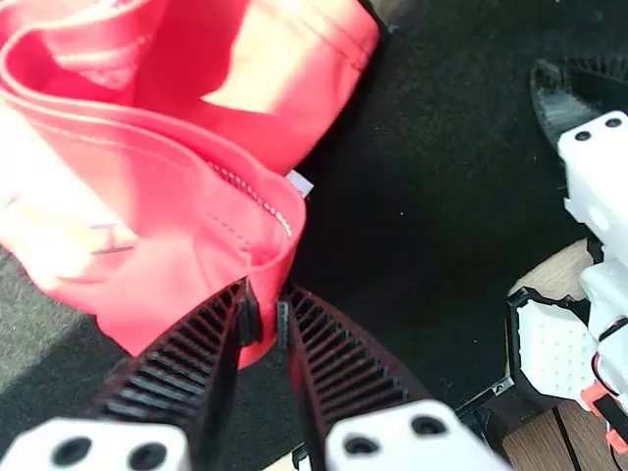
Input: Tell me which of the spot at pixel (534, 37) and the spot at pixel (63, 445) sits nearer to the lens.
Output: The spot at pixel (63, 445), by the look of it.
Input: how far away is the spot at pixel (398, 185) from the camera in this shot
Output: Its depth is about 23.0 cm.
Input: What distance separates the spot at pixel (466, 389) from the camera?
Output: Approximately 28.3 cm.
